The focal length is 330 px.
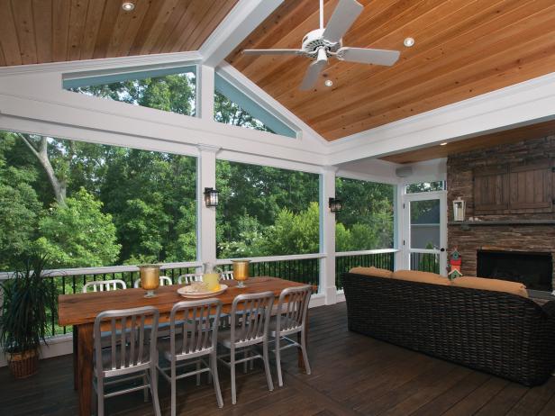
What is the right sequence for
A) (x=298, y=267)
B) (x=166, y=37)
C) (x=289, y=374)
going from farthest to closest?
(x=298, y=267)
(x=166, y=37)
(x=289, y=374)

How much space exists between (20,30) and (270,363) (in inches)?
154

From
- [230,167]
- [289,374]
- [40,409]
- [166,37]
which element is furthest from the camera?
[230,167]

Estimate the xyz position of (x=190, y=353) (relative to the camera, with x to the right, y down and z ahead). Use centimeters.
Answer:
(-69, 116, 264)

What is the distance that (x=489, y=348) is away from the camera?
3182mm

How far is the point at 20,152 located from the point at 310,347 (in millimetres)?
3961

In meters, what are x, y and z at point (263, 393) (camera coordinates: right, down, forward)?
(-0.12, 1.63, 2.91)

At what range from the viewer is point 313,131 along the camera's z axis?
6055 millimetres

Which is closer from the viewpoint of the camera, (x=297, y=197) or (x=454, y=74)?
(x=454, y=74)

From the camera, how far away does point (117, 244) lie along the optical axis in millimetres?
4258

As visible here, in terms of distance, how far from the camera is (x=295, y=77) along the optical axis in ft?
15.9

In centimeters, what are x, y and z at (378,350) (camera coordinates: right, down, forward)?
(118, 167, 388)

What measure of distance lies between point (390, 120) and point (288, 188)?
6.93 ft

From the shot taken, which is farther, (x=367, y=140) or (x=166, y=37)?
(x=367, y=140)

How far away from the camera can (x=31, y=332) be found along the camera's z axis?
320cm

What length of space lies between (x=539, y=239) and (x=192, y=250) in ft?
18.2

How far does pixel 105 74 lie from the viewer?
4109mm

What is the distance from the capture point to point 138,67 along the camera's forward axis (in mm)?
4324

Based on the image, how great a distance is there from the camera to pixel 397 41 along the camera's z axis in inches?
148

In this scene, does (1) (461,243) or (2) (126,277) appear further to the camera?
(1) (461,243)

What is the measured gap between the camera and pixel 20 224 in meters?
3.61

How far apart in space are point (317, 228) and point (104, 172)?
3.81 m

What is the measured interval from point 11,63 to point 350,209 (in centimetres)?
589
